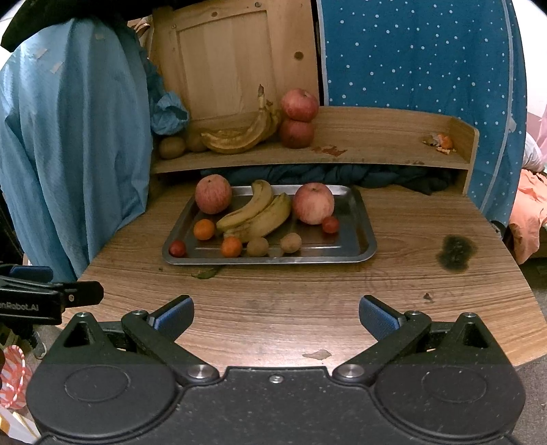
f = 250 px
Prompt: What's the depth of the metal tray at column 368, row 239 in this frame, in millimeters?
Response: 332 mm.

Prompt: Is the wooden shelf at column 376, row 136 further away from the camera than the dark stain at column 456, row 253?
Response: yes

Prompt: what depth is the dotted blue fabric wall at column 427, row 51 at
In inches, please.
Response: About 14.1 in.

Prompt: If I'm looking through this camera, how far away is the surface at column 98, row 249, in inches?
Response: 15.3 in.

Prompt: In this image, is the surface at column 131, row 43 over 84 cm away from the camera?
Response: no

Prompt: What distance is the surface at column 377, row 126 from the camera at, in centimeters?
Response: 47.2 cm from the camera.

